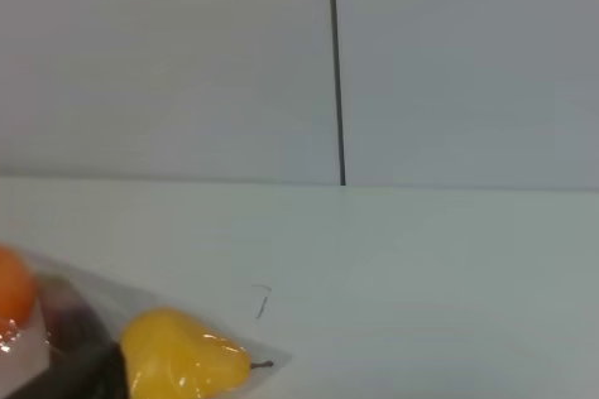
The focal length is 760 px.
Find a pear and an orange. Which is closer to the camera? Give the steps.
Pear: pixel (181, 363), depth ≈ 52.1 cm
Orange: pixel (12, 287), depth ≈ 58.8 cm
Depths: 52.1 < 58.8
Answer: pear
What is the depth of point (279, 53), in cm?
70.0
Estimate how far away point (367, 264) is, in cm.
66.0
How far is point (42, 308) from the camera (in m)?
0.609
